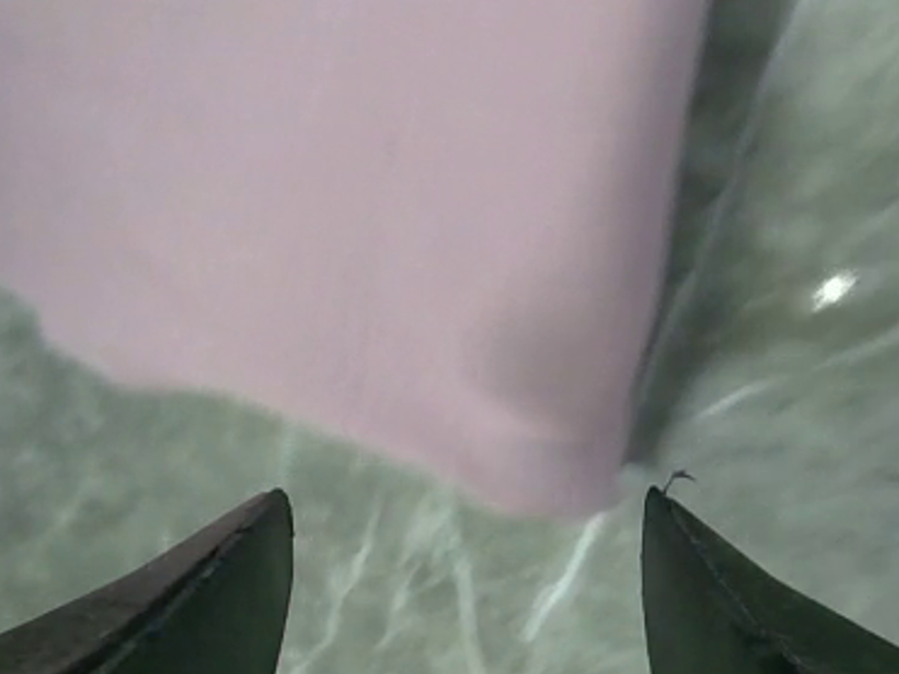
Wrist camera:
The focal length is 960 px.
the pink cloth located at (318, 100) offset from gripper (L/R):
2.8 centimetres left.
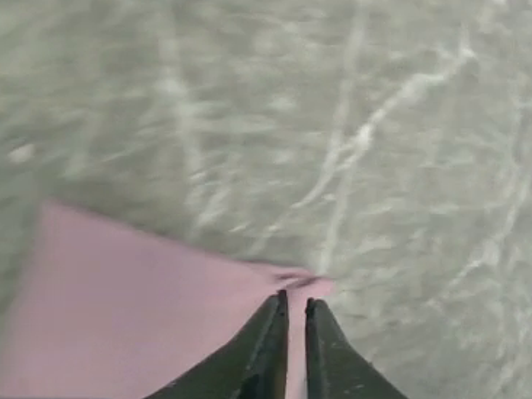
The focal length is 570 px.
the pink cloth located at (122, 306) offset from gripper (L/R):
10.5 centimetres left.
